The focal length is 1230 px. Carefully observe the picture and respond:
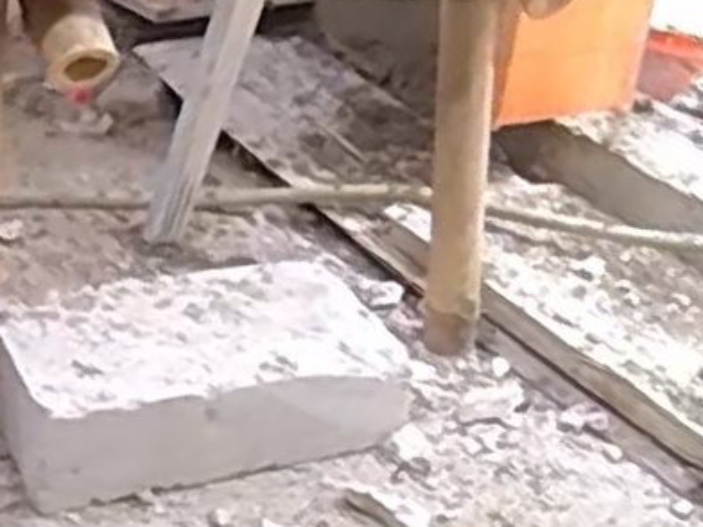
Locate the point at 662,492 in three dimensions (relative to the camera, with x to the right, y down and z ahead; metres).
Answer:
(0.289, 0.212, 1.129)

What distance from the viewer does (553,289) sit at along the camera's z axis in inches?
53.49

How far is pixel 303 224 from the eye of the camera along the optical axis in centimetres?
155.7

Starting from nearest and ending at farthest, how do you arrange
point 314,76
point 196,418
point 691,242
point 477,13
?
1. point 196,418
2. point 477,13
3. point 691,242
4. point 314,76

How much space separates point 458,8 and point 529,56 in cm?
42.2

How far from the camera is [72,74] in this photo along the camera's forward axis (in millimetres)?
952

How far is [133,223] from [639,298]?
605 mm

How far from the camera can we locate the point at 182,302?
1.140 metres

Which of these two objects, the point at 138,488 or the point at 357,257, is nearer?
the point at 138,488

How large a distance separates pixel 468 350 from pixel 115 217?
18.50 inches

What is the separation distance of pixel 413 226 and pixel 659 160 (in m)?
0.332

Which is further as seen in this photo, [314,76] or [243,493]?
[314,76]

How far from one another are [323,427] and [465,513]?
15.1 centimetres

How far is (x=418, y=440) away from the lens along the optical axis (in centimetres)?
113.3

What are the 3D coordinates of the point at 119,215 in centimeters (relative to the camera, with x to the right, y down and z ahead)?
(-28.0, -5.7, 150.5)

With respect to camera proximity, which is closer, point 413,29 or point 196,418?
point 196,418

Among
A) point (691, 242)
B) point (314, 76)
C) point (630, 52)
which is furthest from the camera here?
point (314, 76)

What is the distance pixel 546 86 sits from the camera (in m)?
1.642

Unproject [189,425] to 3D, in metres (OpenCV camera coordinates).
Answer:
(-0.133, 0.134, 1.019)

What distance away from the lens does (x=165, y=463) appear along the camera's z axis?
102.6 centimetres

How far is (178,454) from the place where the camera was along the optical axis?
102.8cm

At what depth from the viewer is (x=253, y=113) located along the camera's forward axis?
1.758 metres

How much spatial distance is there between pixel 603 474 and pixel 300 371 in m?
0.306
